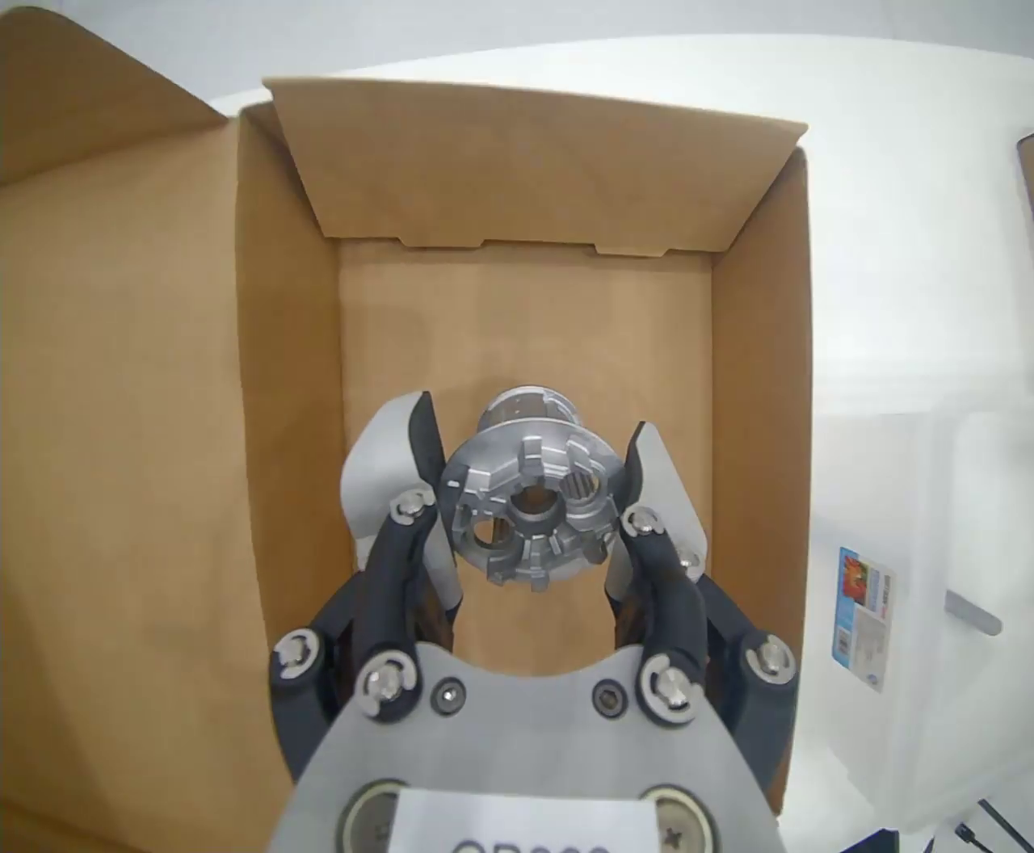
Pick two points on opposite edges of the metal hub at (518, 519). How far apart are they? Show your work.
Actual span ≈ 5.5 cm
Edge pixels: (479, 570), (588, 430)
Apparent span = √((588 - 479)² + (570 - 430)²) = 177 px
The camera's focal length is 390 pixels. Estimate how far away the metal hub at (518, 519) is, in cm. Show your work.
Distance = focal length · actual span / apparent span = 390 · 5.5 / 177 = 12.1 cm
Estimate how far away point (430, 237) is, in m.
0.18
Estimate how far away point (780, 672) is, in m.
0.07
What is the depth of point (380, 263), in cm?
18.8
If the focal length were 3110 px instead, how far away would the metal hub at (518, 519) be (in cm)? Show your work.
Distance = focal length · actual span / apparent span = 3110 · 5.5 / 177 = 96.6 cm
